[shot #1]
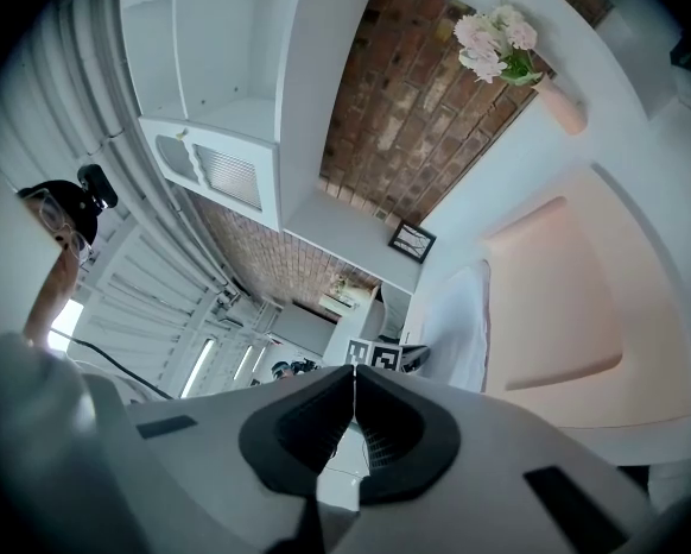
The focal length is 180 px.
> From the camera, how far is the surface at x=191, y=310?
2.534 metres.
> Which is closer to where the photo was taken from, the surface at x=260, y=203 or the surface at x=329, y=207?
The surface at x=260, y=203.
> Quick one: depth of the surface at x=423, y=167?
0.515 metres.
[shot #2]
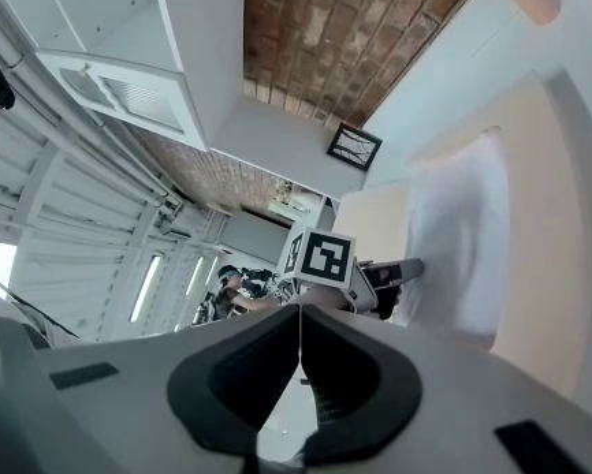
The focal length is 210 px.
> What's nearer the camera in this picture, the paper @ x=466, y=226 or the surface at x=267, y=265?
The paper @ x=466, y=226.
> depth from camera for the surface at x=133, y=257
2.832 metres.
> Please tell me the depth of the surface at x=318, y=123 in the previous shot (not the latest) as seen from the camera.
0.396 metres.
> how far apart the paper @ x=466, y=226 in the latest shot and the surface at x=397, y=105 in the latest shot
0.404 metres.
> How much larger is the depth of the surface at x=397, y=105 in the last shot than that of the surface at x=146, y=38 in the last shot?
0.220 metres.
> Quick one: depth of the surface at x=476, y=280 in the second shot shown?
0.193 metres.
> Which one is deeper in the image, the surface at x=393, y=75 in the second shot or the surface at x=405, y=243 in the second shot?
The surface at x=393, y=75 in the second shot.
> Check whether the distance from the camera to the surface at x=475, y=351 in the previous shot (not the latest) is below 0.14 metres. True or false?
False.
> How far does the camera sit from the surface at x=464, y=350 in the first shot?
0.275 metres.
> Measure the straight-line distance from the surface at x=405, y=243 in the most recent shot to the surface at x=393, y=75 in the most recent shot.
0.468 metres.
